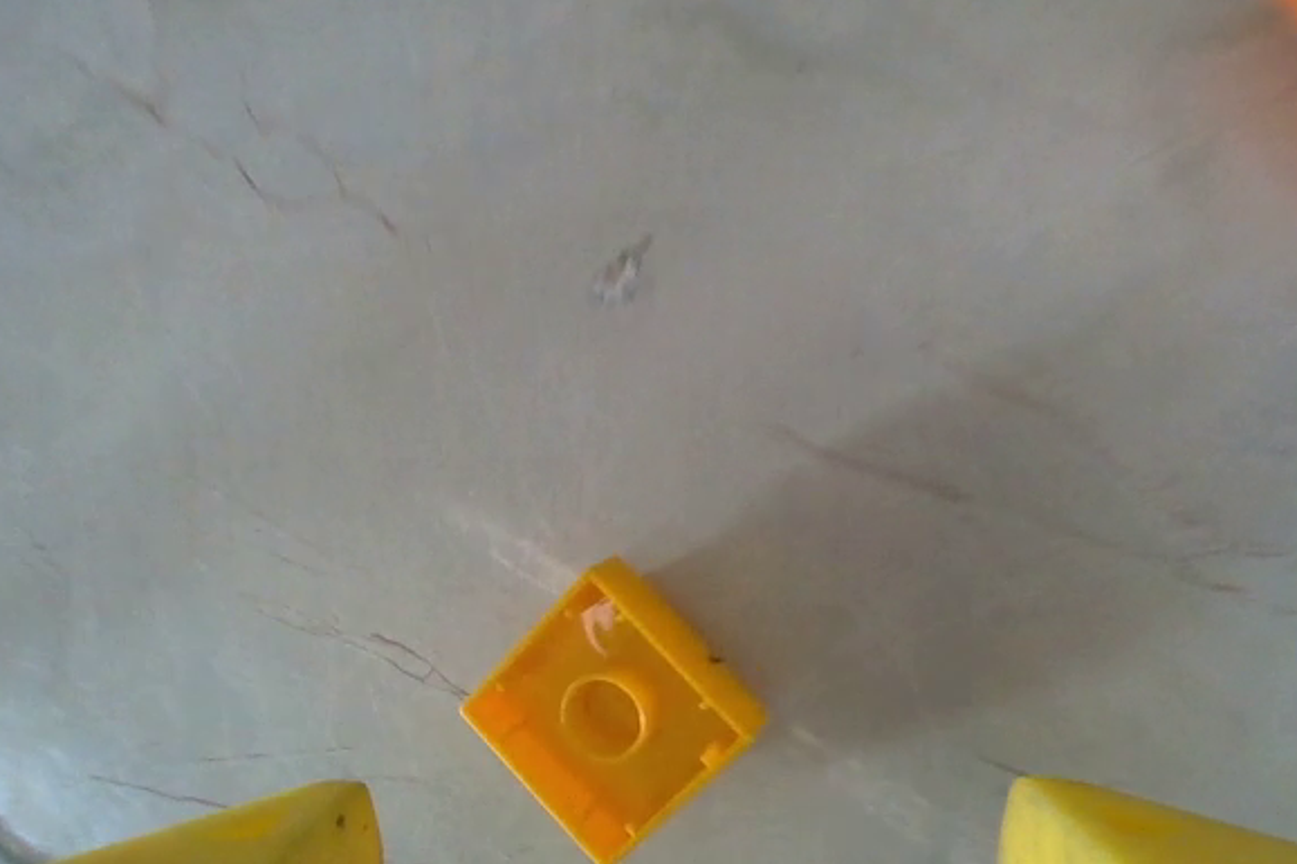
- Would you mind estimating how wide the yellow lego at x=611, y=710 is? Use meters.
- Approximately 0.033 meters
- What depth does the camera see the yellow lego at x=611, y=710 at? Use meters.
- Approximately 0.127 meters
